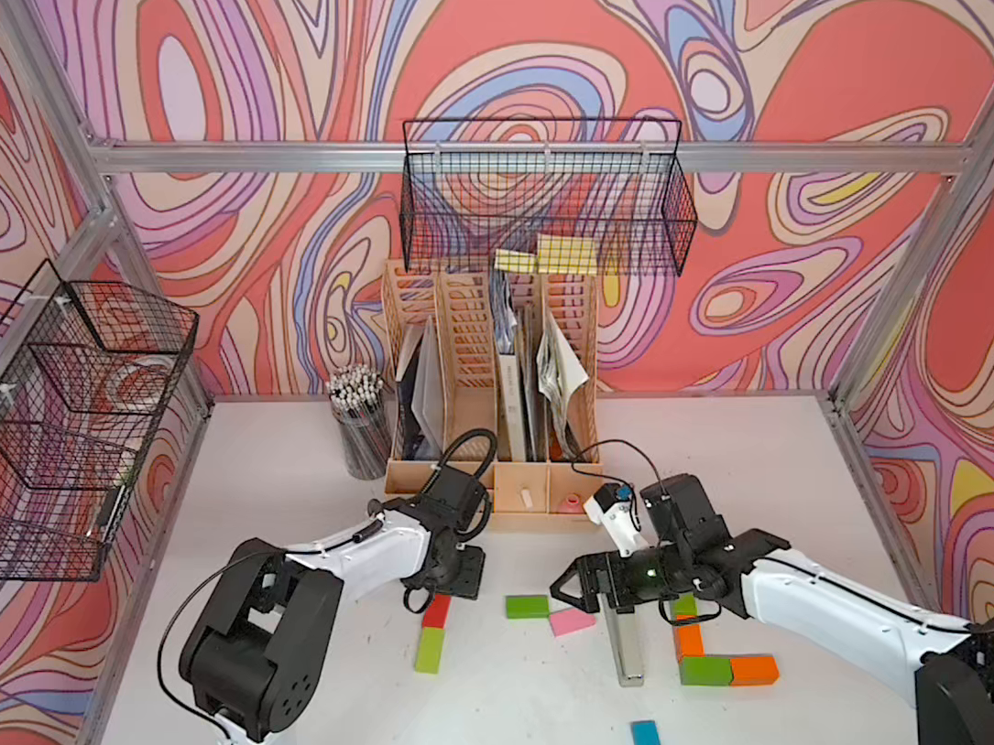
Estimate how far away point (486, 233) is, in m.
1.027
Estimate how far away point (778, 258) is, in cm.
105.2
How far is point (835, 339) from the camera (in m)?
1.188
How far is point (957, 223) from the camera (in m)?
0.971
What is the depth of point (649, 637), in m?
0.933
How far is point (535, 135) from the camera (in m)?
0.923
